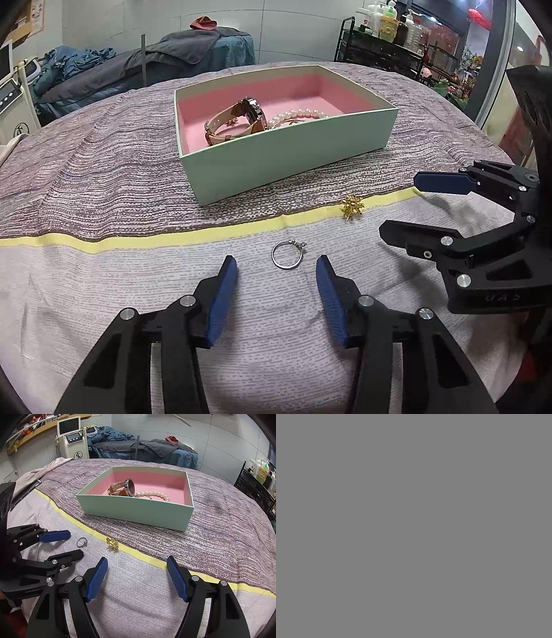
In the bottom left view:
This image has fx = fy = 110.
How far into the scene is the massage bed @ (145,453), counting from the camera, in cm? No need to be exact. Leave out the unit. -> 69
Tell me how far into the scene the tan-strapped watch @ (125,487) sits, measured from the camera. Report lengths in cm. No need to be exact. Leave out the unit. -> 20
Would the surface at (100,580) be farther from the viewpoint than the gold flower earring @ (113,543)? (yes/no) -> No
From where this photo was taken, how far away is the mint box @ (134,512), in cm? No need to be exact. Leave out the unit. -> 15
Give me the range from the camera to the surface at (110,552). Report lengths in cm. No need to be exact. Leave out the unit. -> 14
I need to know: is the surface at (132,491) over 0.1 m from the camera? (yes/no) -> Yes
